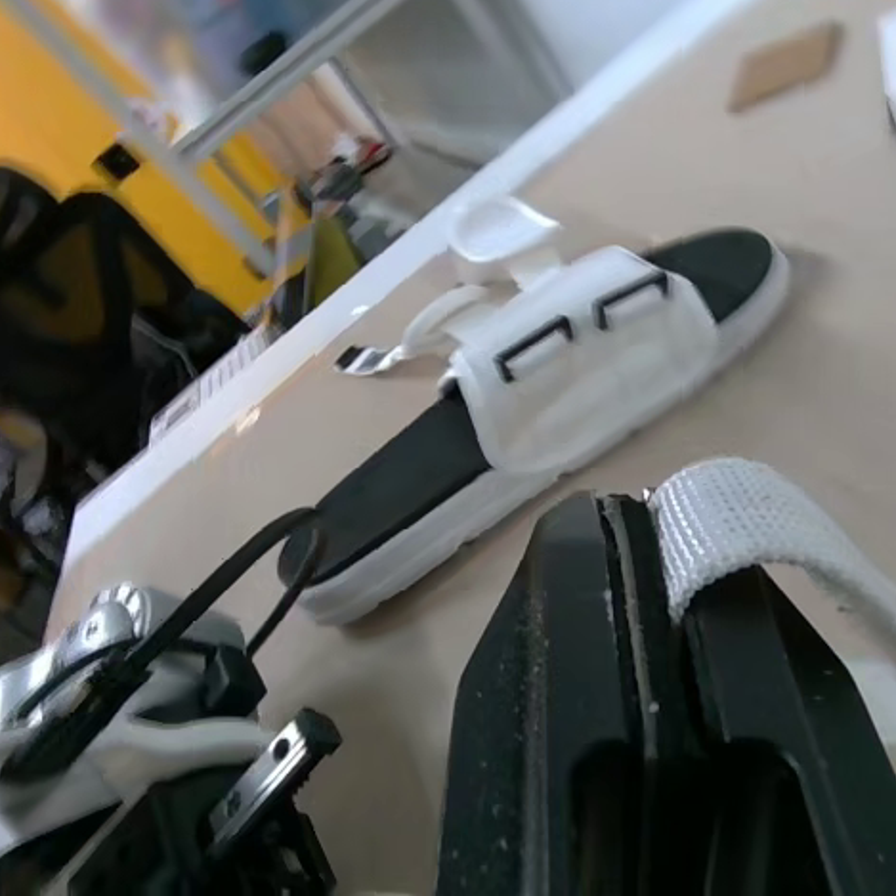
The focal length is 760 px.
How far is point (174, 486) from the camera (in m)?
0.532
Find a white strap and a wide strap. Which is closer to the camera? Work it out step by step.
White strap: at (732, 514), depth ≈ 7.2 cm
Wide strap: at (600, 346), depth ≈ 25.8 cm
Depths: 7.2 < 25.8
Closer: white strap
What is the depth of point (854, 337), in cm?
24.4
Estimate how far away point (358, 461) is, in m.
0.381
